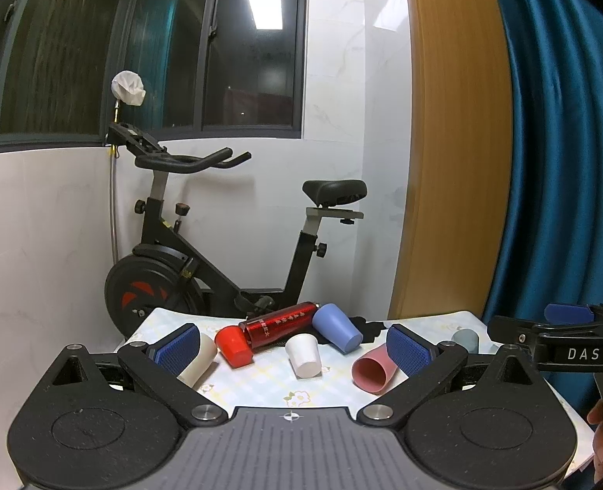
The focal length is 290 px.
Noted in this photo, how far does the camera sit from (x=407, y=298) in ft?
2.342

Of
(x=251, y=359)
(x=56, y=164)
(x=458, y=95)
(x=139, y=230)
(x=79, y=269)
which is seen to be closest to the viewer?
(x=251, y=359)

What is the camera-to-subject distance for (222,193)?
3.928 feet

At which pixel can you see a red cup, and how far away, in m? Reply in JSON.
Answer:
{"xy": [234, 347], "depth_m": 0.490}

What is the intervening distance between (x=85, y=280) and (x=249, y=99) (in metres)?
1.067

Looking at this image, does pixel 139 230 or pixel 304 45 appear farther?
pixel 139 230

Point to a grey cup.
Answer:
(466,340)

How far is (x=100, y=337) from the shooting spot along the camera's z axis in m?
1.007

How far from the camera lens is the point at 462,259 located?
2.272 ft

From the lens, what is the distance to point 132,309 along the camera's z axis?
1.017 meters

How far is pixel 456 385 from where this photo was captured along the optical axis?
0.270 feet

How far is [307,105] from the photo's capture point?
112.0 cm

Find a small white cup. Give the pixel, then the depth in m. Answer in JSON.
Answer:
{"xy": [305, 355], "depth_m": 0.476}

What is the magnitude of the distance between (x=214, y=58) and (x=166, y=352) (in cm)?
146.0

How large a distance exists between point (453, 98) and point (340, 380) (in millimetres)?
689

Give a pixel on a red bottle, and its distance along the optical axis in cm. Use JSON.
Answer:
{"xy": [282, 325], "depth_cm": 56.9}

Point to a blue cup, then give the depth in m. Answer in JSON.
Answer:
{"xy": [337, 332], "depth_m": 0.561}

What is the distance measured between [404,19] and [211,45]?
96.2cm

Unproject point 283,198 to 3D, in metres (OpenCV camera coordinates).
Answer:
(-0.074, -0.197, 1.214)

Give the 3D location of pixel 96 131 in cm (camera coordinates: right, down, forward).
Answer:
(-102.8, -58.7, 111.3)

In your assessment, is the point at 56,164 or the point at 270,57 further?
the point at 270,57

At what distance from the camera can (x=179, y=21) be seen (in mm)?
1123

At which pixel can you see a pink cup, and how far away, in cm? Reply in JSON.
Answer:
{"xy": [374, 370], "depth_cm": 47.2}
